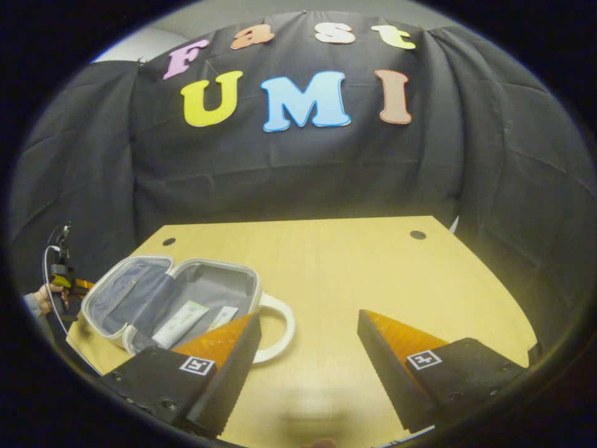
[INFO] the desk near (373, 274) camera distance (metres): 0.426
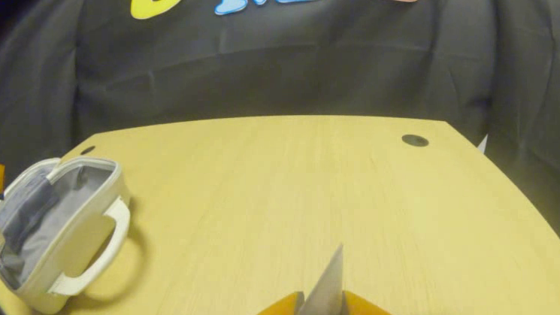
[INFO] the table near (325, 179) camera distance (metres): 0.327
